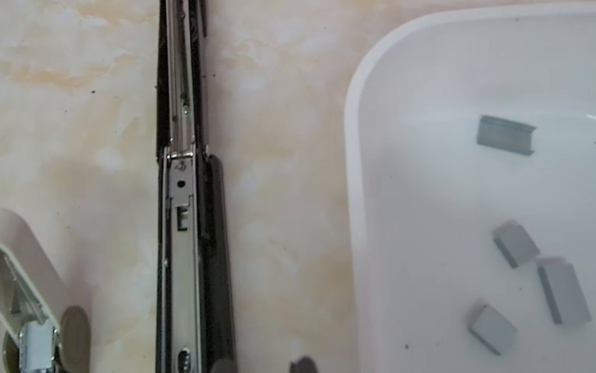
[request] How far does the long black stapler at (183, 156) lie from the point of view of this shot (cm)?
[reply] 21.3 cm.
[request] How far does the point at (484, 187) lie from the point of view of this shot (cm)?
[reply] 23.0 cm.
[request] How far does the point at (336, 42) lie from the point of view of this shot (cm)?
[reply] 26.2 cm.
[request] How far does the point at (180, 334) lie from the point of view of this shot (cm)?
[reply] 18.8 cm.
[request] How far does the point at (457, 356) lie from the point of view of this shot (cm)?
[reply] 20.8 cm.
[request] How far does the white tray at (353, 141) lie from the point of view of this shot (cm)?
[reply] 17.1 cm.
